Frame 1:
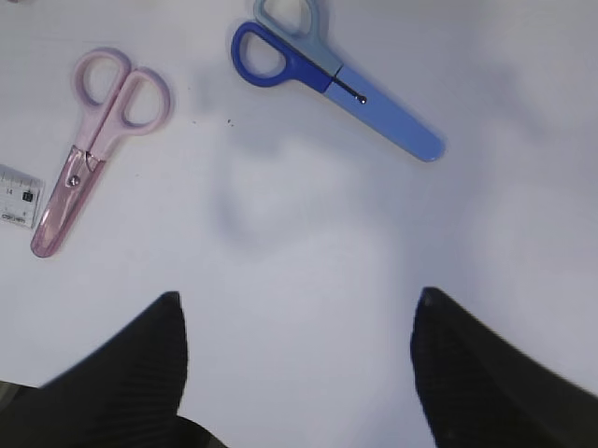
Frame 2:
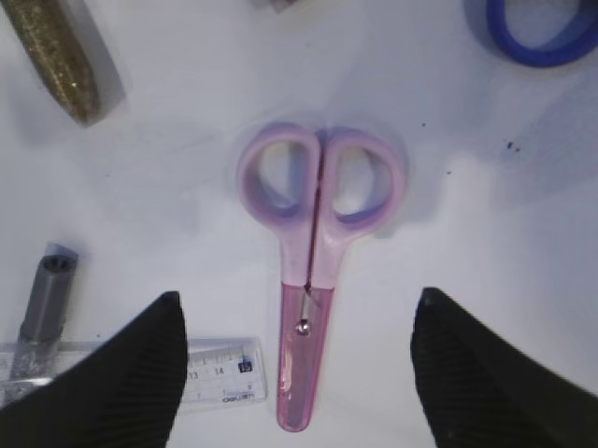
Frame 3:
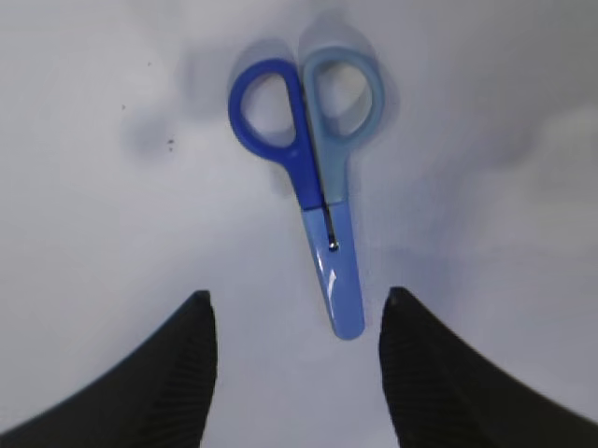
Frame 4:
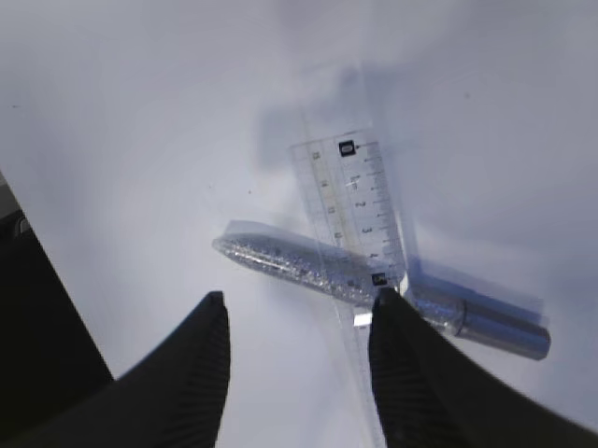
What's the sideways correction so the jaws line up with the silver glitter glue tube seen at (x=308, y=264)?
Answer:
About 0.006 metres right, I think.
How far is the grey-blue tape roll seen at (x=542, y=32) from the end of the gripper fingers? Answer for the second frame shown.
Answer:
approx 0.099 metres
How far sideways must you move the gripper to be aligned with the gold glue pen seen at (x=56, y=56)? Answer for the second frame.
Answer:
Roughly 0.066 metres left.
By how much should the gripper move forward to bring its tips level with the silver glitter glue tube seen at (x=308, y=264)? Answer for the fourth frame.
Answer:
The silver glitter glue tube seen at (x=308, y=264): 0.058 metres.
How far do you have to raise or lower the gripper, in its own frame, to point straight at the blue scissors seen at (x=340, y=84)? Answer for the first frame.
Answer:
Shift 0.033 metres up to line up.
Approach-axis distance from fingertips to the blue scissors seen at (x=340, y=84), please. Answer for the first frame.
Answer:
0.139 metres forward.
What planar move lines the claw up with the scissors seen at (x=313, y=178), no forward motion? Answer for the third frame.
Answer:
Approximately 0.007 metres right and 0.014 metres up.
